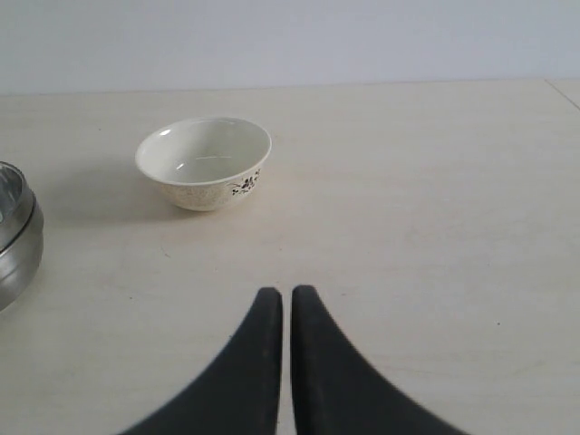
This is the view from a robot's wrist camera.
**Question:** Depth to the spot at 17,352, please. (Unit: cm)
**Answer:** Close to 30.5cm.

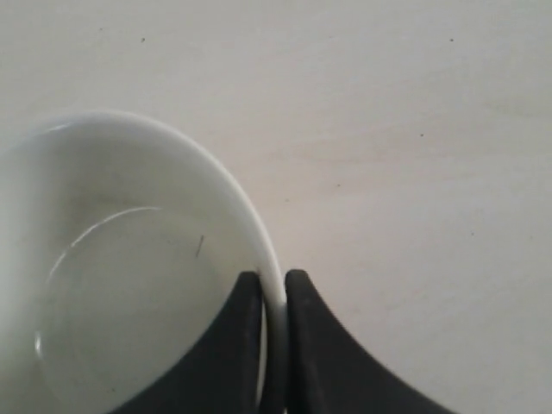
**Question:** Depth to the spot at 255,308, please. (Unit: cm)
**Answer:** Close to 9.4cm.

